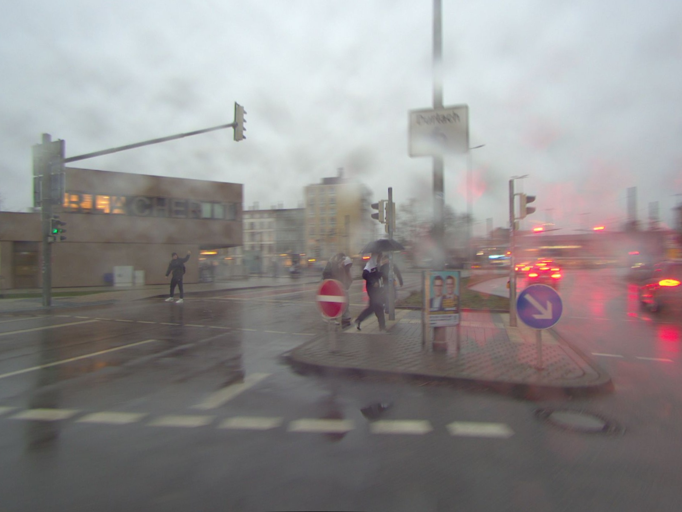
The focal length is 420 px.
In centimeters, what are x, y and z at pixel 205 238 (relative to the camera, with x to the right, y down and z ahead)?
(-1028, -127, 3131)

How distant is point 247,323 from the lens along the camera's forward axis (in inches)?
252

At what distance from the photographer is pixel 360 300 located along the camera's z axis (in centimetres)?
656

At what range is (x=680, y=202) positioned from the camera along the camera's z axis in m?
31.8

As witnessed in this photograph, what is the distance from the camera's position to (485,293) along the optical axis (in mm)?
6038

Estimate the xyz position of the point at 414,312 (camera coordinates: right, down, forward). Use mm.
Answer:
(1130, 849, 6558)

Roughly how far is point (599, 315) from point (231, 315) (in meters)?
5.03

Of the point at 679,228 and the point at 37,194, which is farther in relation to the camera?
the point at 679,228

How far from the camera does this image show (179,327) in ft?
50.3

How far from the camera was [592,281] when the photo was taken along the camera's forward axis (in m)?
5.57

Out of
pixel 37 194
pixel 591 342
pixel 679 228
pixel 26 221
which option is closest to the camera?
pixel 591 342

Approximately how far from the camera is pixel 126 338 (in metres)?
28.0

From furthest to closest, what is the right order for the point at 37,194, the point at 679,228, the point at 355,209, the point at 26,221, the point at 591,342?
the point at 679,228
the point at 26,221
the point at 37,194
the point at 355,209
the point at 591,342

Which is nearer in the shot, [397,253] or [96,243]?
[397,253]

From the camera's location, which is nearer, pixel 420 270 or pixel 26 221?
pixel 420 270

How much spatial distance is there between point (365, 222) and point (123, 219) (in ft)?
87.2

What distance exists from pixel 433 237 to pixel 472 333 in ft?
5.71

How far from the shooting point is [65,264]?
26.1 meters

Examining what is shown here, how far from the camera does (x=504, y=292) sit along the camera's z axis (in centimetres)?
594

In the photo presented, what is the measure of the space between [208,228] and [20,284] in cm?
1225

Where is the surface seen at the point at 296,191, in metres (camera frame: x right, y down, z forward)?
(-0.71, -0.98, 6.67)

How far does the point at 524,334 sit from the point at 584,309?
345 cm

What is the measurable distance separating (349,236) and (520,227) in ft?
191
